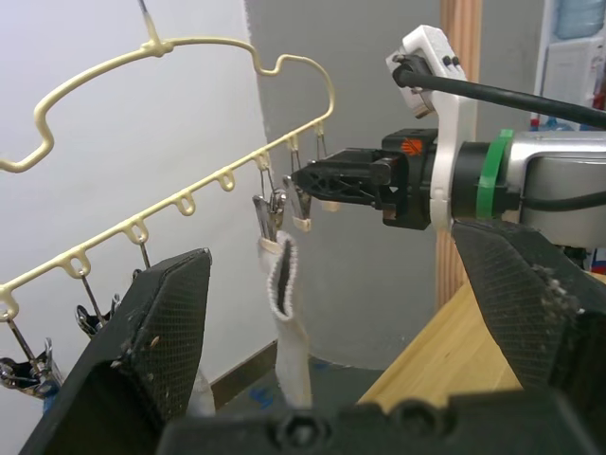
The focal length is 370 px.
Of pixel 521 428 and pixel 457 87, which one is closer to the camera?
pixel 521 428

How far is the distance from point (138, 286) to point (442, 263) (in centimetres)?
49.1

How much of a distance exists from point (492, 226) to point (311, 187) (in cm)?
15.8

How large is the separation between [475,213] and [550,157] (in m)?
0.04

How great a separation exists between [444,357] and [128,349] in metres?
0.41

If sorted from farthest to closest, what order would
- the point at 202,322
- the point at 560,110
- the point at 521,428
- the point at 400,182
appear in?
1. the point at 400,182
2. the point at 560,110
3. the point at 202,322
4. the point at 521,428

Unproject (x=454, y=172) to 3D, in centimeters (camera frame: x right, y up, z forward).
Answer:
(7.5, 2.7, 18.7)

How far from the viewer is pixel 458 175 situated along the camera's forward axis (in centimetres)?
18.6

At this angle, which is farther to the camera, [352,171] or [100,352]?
[352,171]

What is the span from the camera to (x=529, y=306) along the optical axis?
0.07 metres

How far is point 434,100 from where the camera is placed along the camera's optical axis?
18.8 centimetres

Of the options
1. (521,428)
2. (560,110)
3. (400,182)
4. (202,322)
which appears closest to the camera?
(521,428)

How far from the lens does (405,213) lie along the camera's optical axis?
0.21m

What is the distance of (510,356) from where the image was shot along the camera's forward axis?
7.9 cm

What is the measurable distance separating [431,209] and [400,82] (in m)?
0.07

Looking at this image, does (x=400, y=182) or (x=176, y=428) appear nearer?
(x=176, y=428)

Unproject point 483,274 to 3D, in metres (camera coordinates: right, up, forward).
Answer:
(0.043, -0.011, 0.089)

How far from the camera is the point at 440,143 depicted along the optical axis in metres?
0.19

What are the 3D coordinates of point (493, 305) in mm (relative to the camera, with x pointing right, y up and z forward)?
(43, -18, 85)

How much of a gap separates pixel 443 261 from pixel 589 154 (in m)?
0.37

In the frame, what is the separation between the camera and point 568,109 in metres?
0.15

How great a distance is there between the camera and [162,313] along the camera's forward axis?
0.07m

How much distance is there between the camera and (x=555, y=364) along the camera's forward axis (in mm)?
65
